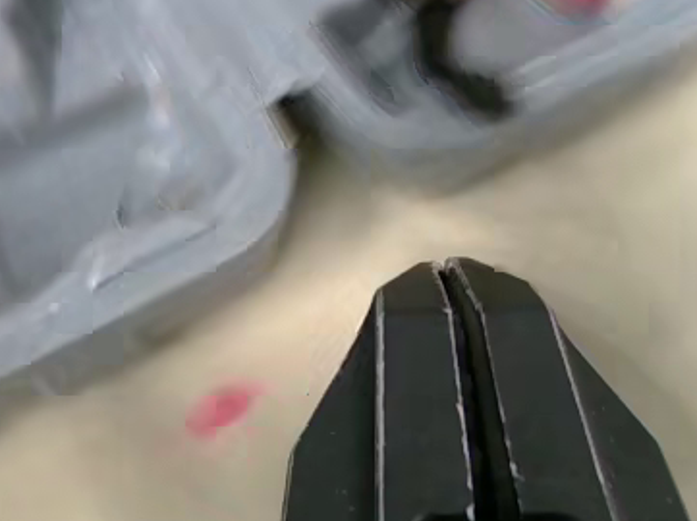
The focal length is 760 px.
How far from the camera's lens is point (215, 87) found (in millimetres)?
106

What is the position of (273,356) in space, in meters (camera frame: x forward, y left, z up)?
(0.107, 0.011, -0.013)

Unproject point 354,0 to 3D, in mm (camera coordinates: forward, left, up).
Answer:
(118, -1, 41)

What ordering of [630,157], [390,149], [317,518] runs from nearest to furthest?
[317,518]
[390,149]
[630,157]

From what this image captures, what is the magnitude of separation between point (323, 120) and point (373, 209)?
0.054 feet

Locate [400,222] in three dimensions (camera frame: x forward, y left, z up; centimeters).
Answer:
(11.7, -0.8, 0.6)

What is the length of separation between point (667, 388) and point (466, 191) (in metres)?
0.042

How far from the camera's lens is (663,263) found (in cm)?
11.9

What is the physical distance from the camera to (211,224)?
92 millimetres

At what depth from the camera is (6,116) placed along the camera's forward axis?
0.361 ft

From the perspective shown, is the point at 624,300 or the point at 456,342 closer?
the point at 456,342

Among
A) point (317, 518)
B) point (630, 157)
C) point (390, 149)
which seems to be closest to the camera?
point (317, 518)

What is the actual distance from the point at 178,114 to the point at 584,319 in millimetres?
67

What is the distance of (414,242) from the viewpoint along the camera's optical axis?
0.380 ft

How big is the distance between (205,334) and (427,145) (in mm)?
41

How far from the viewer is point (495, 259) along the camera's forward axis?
0.117 m

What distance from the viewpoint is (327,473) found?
62 mm

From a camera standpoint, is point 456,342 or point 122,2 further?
point 122,2

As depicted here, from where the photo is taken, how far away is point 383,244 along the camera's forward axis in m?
0.115

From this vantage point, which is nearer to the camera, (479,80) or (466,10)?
(479,80)

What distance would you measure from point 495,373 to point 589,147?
7.1 cm

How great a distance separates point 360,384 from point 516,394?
1.5cm

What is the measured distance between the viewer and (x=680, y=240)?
121mm
